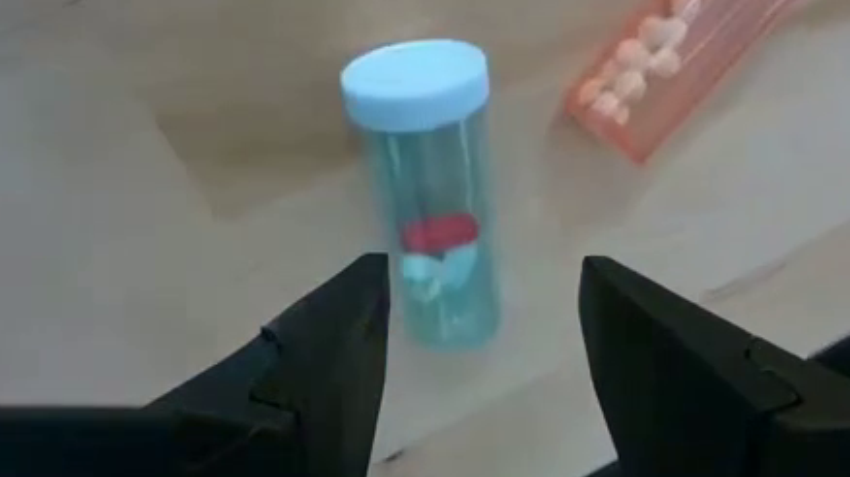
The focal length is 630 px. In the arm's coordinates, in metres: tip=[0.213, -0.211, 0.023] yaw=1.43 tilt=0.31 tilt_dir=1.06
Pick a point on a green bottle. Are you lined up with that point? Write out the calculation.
Green bottle: at (433, 190)
Spot straight below the gripper: (438, 192)
Error right in the image ~ -0.001 m
Error up in the image ~ 0.001 m
Image right, in the arm's axes = (cos(yaw), sin(yaw)) = (cos(1.43), sin(1.43)) = (0.140, 0.990)
Image up, in the arm's axes = (-sin(yaw), cos(yaw)) = (-0.990, 0.140)
Move = error right * image right + error up * image up = -0.001 * (0.140, 0.990) + 0.001 * (-0.990, 0.140) = (-0.001, -0.001) m
New position = tip + move = (0.213, -0.211) + (-0.001, -0.001) = (0.212, -0.212) m
Distance to move = sqrt((-0.001)**2 + (-0.001)**2) = 0.001 m
Lined up (within 0.02 m)? 0.001 < 0.02, so yes
